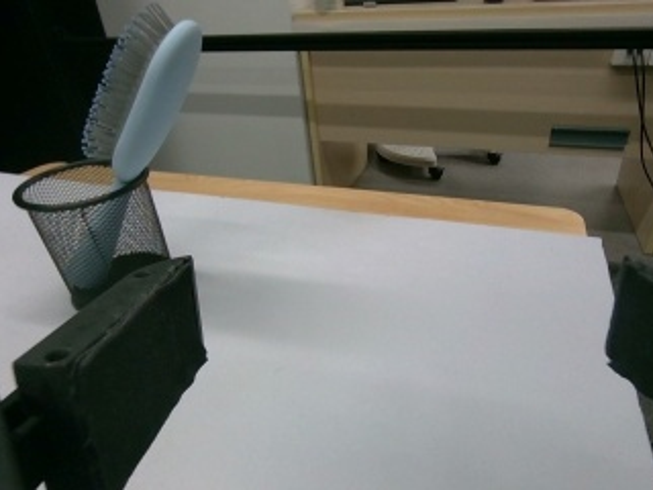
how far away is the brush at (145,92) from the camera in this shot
The distance from the camera to the brush at (145,92) is 10.9 in.

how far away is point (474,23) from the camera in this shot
The distance from the camera to point (474,23) is 46.7 in.

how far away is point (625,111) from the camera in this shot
The distance from the camera to point (625,111) is 46.0 in.

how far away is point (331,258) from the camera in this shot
The distance from the camera to point (331,258) is 15.7 in.

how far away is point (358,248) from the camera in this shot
The distance from the camera to point (358,248) is 16.1 in.

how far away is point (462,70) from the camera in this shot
The distance from the camera to point (462,70) is 51.0 in.

